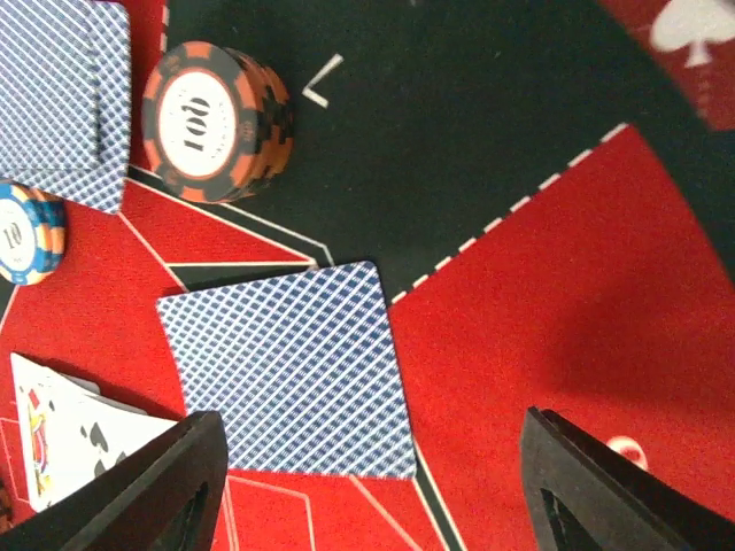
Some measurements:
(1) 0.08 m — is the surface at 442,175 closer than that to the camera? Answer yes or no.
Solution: No
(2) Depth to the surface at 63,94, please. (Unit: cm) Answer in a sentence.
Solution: From the viewpoint of this photo, the surface at 63,94 is 14.4 cm away.
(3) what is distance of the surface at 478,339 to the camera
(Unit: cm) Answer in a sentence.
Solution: The surface at 478,339 lies at roughly 11.1 cm from the camera.
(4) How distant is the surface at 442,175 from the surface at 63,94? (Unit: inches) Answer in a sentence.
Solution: From the surface at 63,94 to the surface at 442,175 it is 5.0 in.
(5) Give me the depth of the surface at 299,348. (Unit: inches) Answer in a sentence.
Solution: The range from the camera to the surface at 299,348 is 5.3 in.
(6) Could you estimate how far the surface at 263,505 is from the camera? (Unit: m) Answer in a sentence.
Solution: In this image, the depth of the surface at 263,505 is roughly 0.154 m.
